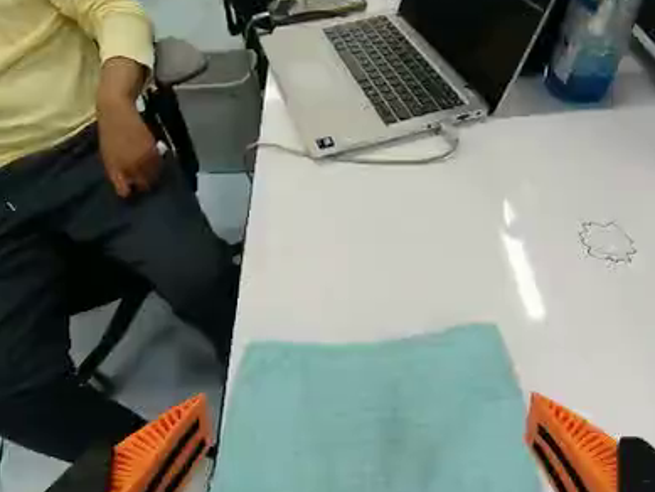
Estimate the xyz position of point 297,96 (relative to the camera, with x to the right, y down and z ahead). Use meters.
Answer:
(-0.037, -0.186, 0.557)

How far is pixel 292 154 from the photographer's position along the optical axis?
1.614 ft

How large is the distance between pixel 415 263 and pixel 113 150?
556 mm

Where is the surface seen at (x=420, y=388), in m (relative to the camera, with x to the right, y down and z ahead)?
(0.066, 0.102, 0.270)

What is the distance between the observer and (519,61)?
46.1cm

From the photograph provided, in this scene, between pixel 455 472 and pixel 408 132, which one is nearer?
pixel 455 472

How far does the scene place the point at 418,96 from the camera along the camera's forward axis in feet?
1.719

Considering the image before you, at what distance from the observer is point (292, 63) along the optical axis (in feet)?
2.022

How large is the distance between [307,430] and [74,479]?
0.561ft

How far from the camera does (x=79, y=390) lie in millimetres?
704

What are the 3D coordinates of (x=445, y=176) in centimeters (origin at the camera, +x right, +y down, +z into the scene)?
(12.7, -7.3, 43.8)

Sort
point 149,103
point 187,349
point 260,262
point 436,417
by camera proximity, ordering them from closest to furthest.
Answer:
1. point 436,417
2. point 260,262
3. point 149,103
4. point 187,349

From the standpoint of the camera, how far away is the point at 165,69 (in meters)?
0.814

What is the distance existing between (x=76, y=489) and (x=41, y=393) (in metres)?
0.682

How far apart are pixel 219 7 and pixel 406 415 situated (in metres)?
3.339

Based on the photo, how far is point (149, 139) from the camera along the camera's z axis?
717mm

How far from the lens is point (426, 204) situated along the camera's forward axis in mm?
411

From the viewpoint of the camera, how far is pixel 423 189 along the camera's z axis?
0.427 meters

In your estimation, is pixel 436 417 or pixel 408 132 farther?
pixel 408 132

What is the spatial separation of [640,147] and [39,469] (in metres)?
1.443

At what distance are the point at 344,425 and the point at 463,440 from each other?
0.081 metres

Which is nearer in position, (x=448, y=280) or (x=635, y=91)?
(x=448, y=280)

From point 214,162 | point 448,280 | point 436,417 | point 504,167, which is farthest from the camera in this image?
point 214,162
